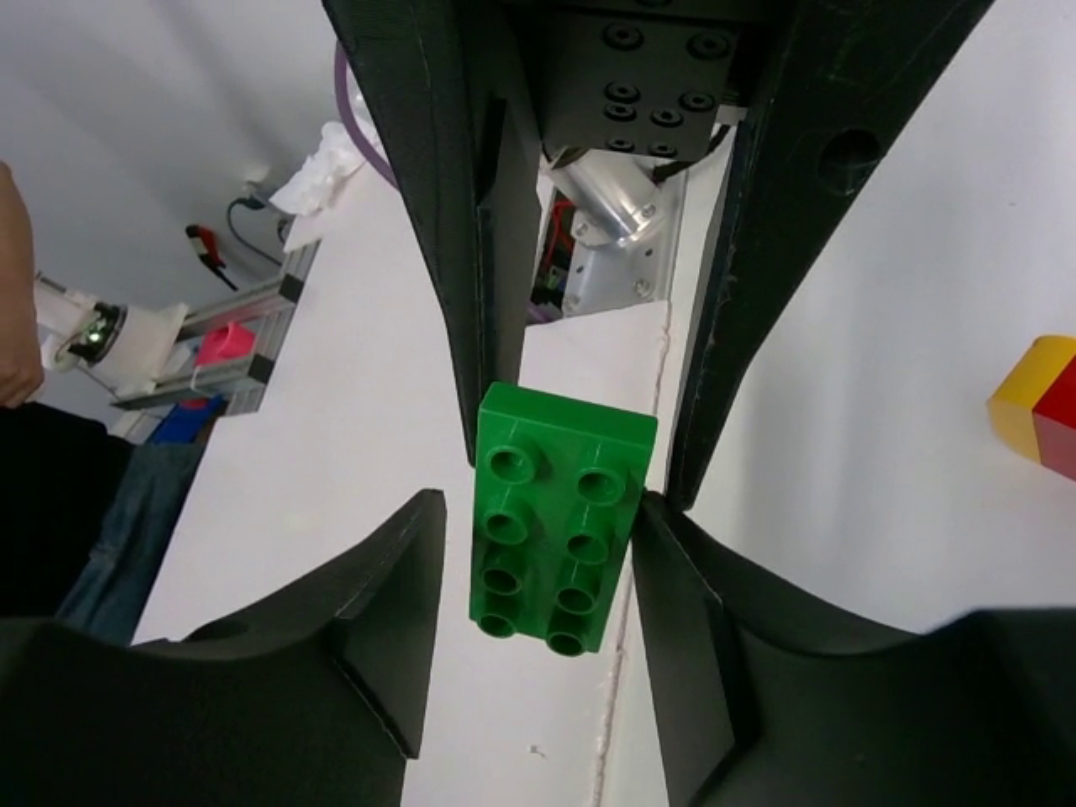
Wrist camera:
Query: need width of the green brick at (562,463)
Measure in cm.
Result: 3.0 cm
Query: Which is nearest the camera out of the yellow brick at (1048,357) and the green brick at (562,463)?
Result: The green brick
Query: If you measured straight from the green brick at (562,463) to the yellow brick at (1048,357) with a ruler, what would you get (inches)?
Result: 9.0 in
